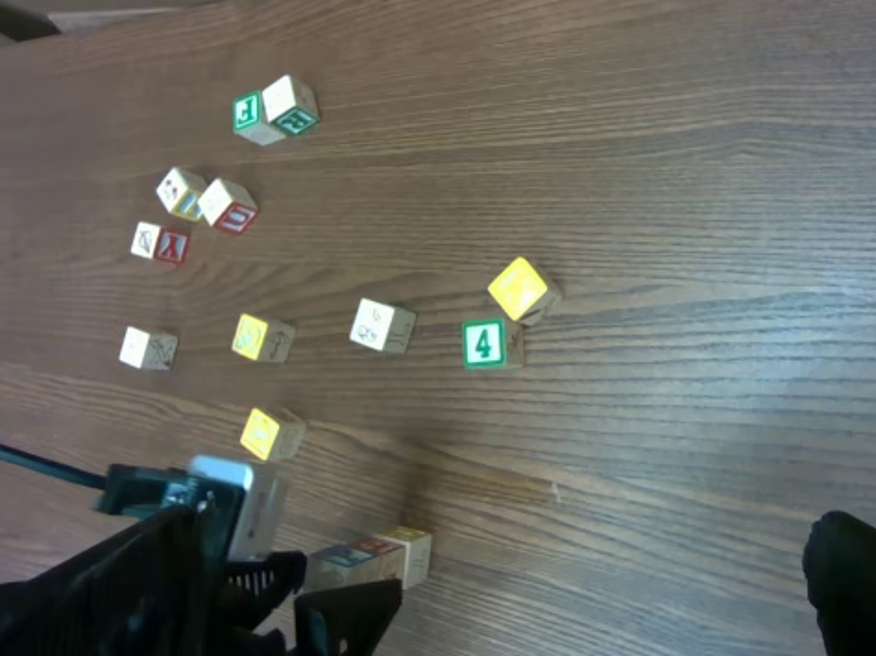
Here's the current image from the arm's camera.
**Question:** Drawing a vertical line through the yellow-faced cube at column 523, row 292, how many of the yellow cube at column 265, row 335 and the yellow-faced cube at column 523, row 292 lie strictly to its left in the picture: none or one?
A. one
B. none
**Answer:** A

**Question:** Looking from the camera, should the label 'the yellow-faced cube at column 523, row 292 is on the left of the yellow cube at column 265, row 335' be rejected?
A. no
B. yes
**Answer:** B

